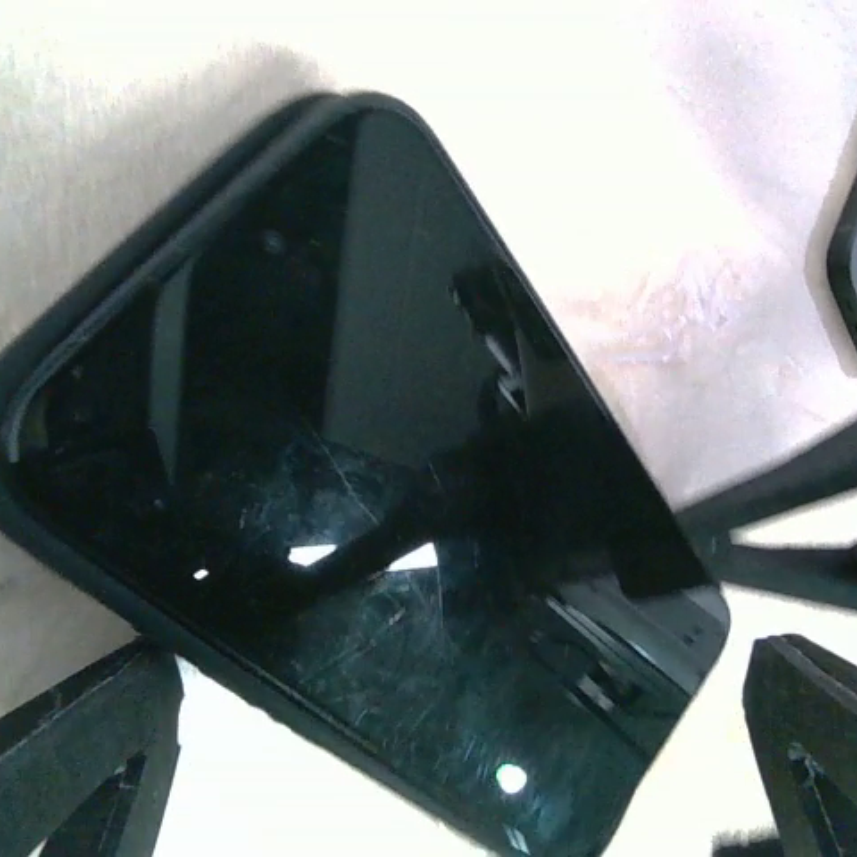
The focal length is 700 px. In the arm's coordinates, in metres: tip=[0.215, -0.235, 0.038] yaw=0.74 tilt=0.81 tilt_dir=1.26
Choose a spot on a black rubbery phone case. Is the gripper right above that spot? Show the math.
Black rubbery phone case: at (168, 236)
Going straight down, the gripper lands at: (389, 644)
Gap right in the image ≈ -0.030 m
Gap up in the image ≈ 0.060 m
Image right, in the arm's axes = (cos(yaw), sin(yaw)) = (cos(0.74), sin(0.74)) = (0.738, 0.674)
Image up, in the arm's axes = (-sin(yaw), cos(yaw)) = (-0.674, 0.738)
Move = gap right × image right + gap up × image up = -0.030 × (0.738, 0.674) + 0.060 × (-0.674, 0.738) = (-0.063, 0.024) m
Goal = tip + move = (0.215, -0.235) + (-0.063, 0.024) = (0.152, -0.211) m
Length of the move = √((-0.063)² + 0.024²) = 0.067 m
Lined up (within 0.02 m)? 0.067 ≥ 0.02, so no
